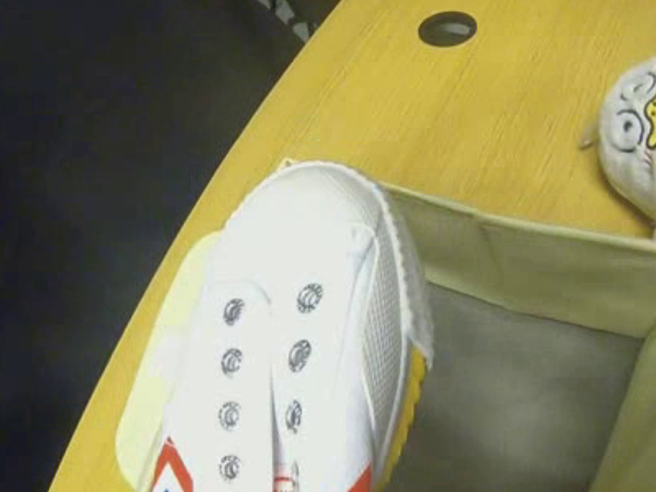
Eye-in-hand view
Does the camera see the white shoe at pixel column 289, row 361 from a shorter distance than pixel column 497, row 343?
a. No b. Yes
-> b
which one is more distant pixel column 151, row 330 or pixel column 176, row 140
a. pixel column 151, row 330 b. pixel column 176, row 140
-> b
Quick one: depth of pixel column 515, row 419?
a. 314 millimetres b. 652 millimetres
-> a
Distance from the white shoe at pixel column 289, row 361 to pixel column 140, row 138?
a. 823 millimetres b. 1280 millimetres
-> a
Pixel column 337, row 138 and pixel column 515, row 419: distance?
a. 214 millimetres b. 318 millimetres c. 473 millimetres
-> b
